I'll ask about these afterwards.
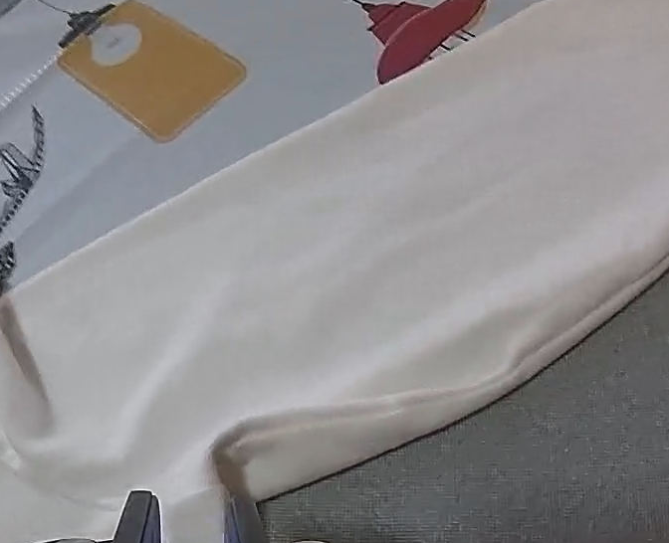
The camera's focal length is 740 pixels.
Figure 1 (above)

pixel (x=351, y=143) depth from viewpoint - 32.7 cm
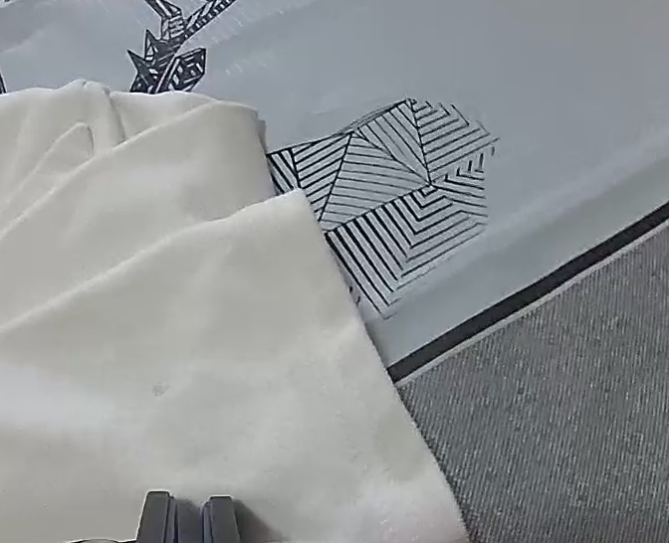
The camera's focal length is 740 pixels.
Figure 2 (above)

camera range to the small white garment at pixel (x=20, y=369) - 17.0 cm
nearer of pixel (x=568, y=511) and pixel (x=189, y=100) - pixel (x=568, y=511)
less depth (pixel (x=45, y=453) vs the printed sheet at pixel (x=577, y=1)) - pixel (x=45, y=453)
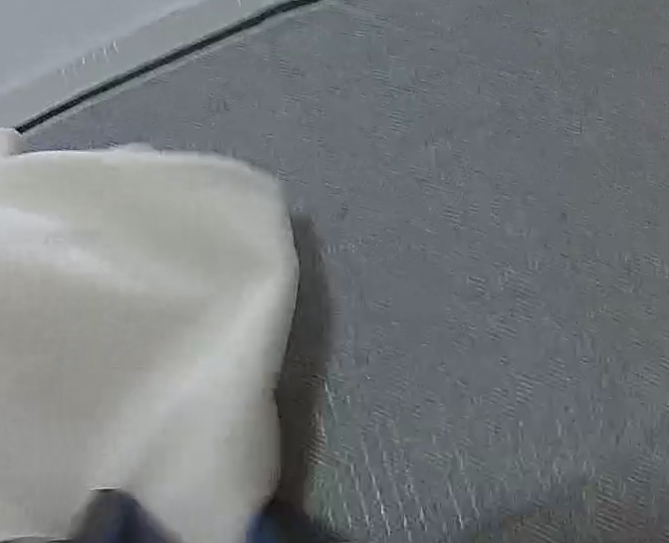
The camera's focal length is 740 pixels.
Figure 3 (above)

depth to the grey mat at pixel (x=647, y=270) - 17.7 cm
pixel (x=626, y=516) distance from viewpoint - 15.5 cm
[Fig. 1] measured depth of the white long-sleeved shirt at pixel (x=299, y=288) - 29.6 cm
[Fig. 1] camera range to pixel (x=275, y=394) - 27.5 cm
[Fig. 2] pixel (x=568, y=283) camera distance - 21.5 cm
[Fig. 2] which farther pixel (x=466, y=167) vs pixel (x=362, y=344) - pixel (x=466, y=167)
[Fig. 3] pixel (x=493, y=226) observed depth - 18.9 cm
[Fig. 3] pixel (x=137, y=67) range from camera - 23.7 cm
